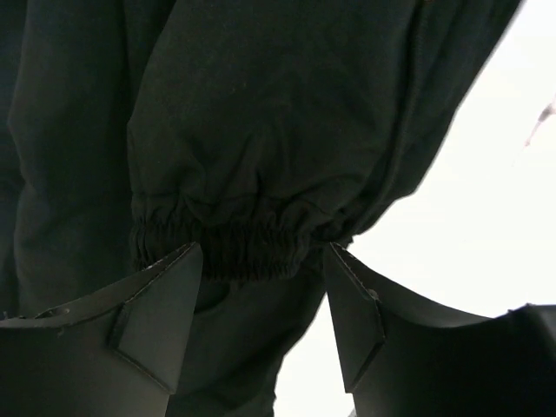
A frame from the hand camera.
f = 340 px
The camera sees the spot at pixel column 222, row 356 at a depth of 9.8 in.
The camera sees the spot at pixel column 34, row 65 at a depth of 6.3 in.
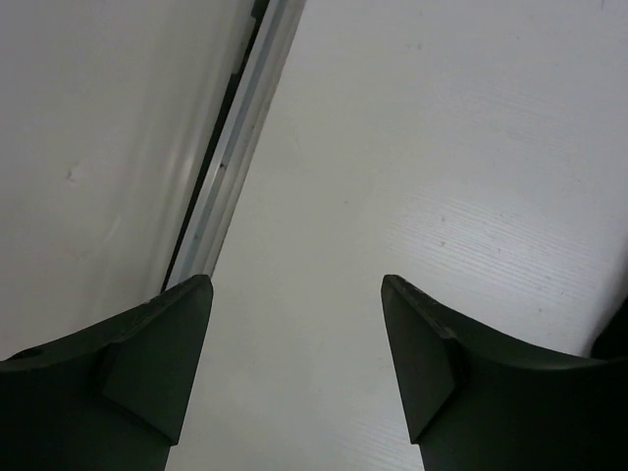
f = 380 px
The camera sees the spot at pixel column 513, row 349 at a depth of 2.9 in.
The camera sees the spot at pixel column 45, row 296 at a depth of 14.8 in.
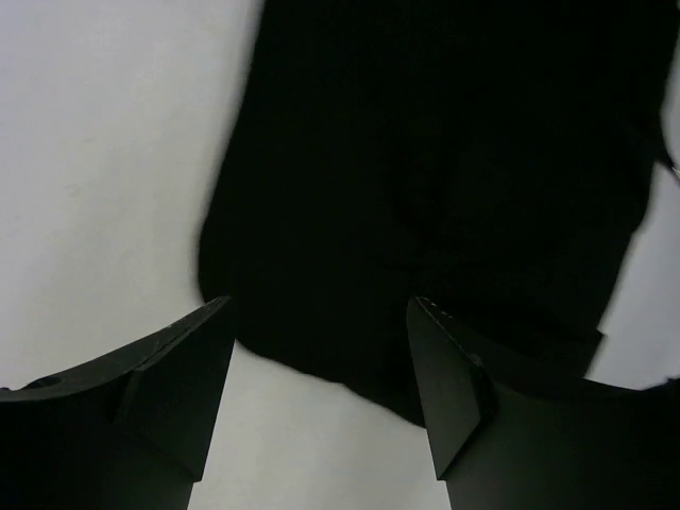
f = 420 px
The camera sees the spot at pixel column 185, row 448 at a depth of 4.0 in.
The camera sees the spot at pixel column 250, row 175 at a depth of 12.3 in.
